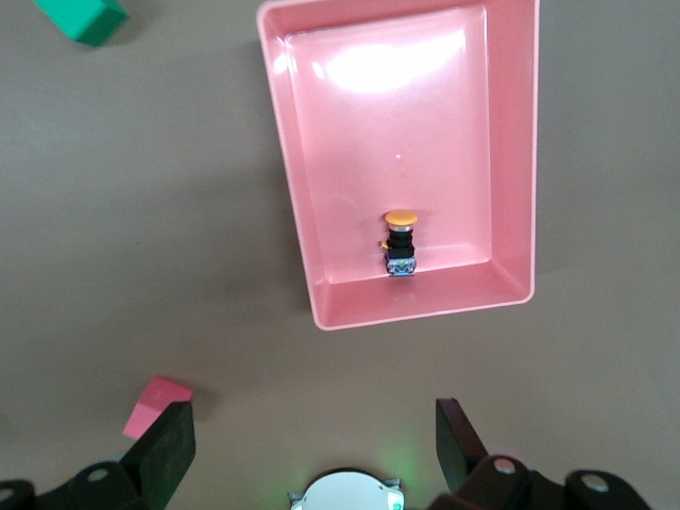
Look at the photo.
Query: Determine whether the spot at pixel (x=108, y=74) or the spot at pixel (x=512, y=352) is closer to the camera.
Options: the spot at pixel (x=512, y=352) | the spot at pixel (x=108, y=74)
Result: the spot at pixel (x=108, y=74)
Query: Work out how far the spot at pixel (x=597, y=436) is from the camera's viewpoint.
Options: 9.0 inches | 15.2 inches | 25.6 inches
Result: 25.6 inches
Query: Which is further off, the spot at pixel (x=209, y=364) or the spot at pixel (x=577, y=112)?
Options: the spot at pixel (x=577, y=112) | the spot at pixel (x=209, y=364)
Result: the spot at pixel (x=209, y=364)
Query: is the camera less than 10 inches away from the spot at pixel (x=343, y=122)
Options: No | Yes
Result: No
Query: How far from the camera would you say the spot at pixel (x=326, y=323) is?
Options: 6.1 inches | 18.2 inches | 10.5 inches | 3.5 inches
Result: 18.2 inches
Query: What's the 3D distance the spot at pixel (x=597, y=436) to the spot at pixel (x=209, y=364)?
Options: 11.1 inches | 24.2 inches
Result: 24.2 inches
